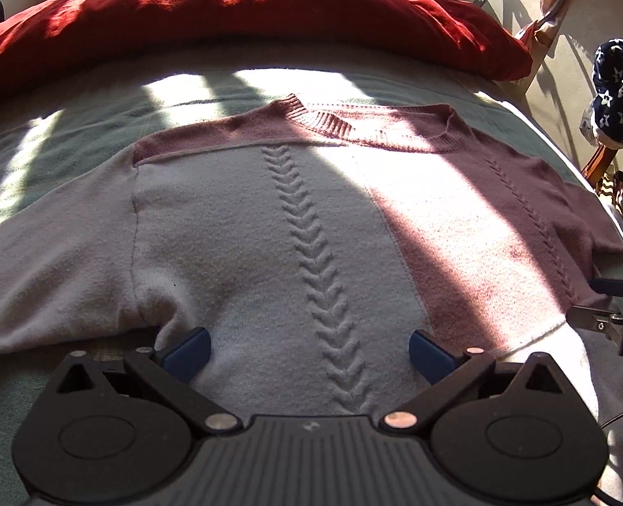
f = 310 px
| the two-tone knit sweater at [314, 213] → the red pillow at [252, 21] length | 40.0 cm |
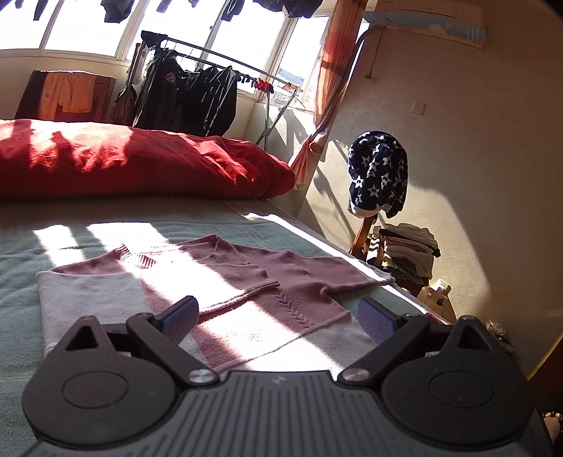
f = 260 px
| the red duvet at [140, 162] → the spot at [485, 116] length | 176.2 cm |
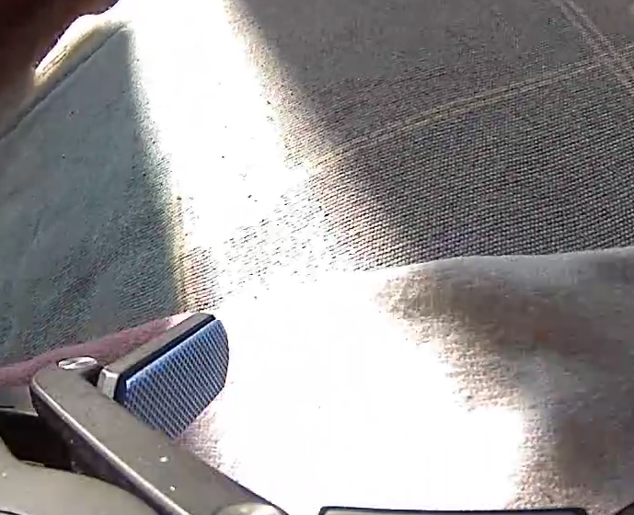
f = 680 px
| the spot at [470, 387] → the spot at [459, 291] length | 2.5 cm |
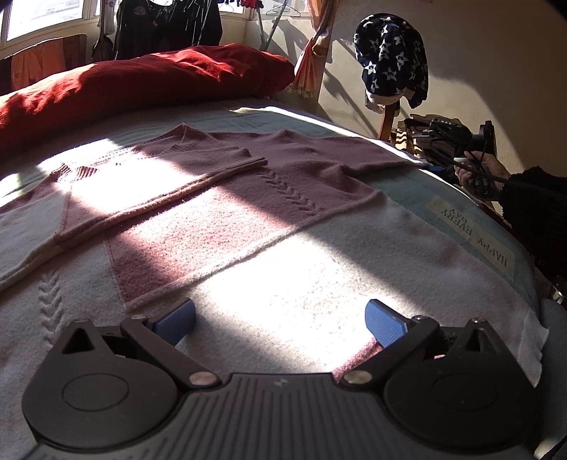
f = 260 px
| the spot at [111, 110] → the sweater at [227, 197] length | 46.8 cm |
